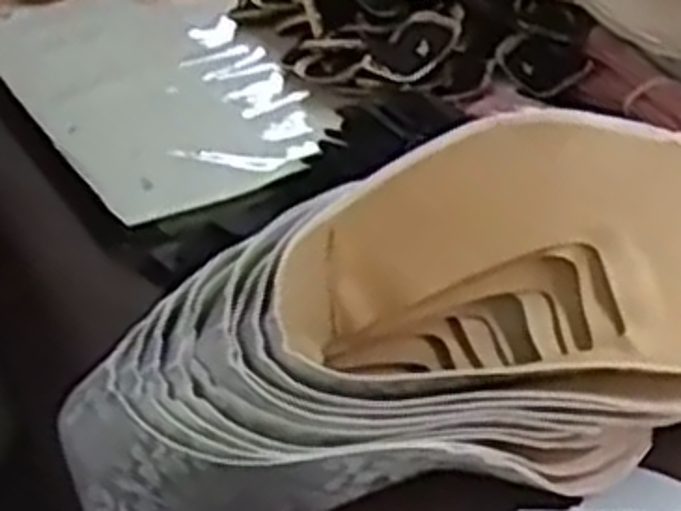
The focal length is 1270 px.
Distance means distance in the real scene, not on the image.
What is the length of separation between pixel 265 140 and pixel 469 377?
1.224 ft

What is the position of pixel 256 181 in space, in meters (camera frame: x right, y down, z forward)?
(-0.050, -0.044, 0.782)

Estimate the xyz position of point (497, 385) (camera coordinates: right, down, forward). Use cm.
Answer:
(6.2, 5.1, 49.9)

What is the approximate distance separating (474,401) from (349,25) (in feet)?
1.383

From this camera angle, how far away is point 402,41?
0.808 meters

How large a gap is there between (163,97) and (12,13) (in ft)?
0.425

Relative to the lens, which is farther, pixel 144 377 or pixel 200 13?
pixel 200 13

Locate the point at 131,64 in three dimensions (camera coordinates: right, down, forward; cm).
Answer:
(-15.1, -13.8, 95.4)

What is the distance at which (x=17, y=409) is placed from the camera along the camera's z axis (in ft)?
2.722

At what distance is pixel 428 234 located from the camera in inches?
23.29

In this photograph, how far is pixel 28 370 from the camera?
832 mm

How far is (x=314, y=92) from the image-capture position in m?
0.847

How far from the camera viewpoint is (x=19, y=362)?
2.740 feet

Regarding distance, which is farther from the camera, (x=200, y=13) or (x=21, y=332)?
(x=200, y=13)

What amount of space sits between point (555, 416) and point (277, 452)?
11.6 centimetres

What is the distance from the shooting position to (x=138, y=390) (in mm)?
533

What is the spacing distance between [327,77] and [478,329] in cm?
29.2

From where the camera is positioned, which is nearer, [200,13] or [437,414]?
[437,414]

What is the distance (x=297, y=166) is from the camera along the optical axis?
30.77 inches

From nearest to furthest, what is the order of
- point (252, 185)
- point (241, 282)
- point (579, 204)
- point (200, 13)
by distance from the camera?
point (241, 282), point (579, 204), point (252, 185), point (200, 13)

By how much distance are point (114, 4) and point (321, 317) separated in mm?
520

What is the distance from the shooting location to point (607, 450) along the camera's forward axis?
21.41 inches

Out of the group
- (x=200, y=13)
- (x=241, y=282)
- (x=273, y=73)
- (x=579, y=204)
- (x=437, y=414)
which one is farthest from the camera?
(x=200, y=13)
